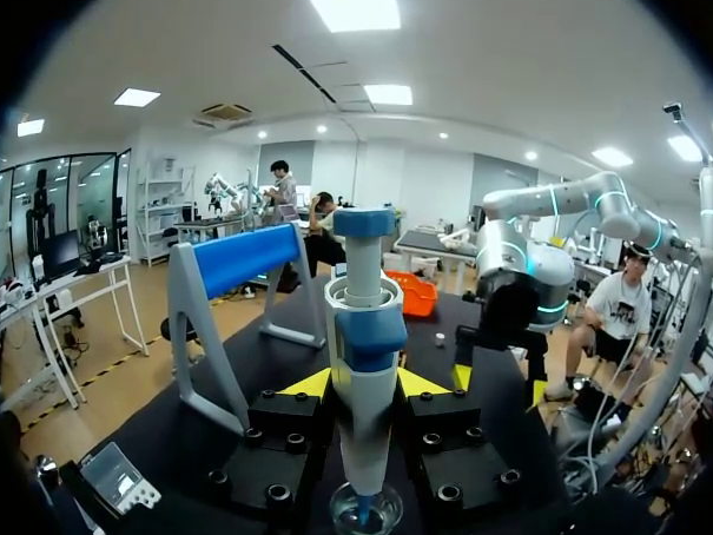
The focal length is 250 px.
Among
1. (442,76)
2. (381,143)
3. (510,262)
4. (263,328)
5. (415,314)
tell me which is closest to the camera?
(510,262)

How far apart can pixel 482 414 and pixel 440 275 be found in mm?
3752

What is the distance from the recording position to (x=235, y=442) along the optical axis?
0.262m

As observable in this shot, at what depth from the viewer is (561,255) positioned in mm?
353

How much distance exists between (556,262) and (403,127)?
445.8cm

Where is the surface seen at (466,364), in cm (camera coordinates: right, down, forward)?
(13.0, 11.5, 26.1)

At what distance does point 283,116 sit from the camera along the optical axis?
3.768 m

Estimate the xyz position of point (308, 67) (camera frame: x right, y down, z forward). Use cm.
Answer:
(-55.4, -224.9, 210.7)

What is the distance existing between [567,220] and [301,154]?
6.773 m

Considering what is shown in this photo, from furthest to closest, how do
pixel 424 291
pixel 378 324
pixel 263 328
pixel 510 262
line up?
pixel 424 291 → pixel 263 328 → pixel 510 262 → pixel 378 324

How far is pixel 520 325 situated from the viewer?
277 mm

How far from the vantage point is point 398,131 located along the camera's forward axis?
4236mm

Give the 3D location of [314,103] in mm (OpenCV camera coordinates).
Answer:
(-669, -2560, 3244)

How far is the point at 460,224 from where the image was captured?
16.919 feet

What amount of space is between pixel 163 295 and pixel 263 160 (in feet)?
15.776

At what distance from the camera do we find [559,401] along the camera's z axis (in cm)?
114.9

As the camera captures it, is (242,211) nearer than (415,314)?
No

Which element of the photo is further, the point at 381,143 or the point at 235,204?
the point at 381,143

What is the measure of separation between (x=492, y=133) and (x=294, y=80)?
3104 millimetres

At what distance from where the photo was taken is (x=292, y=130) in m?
4.521

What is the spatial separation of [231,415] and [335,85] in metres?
3.472

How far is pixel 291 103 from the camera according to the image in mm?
3202

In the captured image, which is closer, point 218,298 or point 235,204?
point 218,298
